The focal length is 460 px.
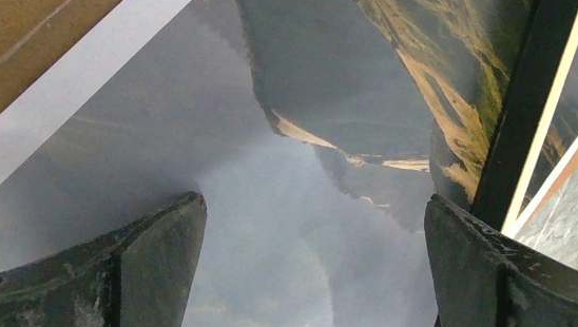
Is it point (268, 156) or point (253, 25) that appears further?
point (268, 156)

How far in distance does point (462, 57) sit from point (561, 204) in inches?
10.13

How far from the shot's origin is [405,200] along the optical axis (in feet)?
0.754

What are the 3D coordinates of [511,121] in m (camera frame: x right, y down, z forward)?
(0.126, -0.024, 0.246)

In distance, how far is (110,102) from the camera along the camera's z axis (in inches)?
5.04

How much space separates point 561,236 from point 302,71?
0.391 metres

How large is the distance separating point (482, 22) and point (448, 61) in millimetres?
27

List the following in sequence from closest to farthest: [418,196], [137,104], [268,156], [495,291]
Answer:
1. [495,291]
2. [137,104]
3. [268,156]
4. [418,196]

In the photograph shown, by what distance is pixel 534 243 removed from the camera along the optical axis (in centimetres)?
38.5

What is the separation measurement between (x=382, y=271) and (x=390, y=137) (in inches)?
3.16

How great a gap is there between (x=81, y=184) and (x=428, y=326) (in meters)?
0.252

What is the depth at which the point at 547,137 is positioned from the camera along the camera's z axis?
0.986 feet

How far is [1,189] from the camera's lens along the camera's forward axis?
122mm

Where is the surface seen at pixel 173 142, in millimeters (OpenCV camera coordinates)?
(-35, -6, 144)

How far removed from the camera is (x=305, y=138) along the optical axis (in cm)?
17.4

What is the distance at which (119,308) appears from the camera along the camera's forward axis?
96 mm

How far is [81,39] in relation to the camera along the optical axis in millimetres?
118

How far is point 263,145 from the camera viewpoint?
0.164 m

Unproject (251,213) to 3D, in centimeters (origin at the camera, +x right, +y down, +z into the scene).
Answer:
(-1.3, 1.9, 17.3)

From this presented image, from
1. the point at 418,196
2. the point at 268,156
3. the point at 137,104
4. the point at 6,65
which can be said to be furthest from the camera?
the point at 418,196

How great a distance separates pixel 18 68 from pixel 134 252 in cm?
5.4

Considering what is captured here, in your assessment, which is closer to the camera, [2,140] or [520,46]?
[2,140]

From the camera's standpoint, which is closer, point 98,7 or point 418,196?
point 98,7
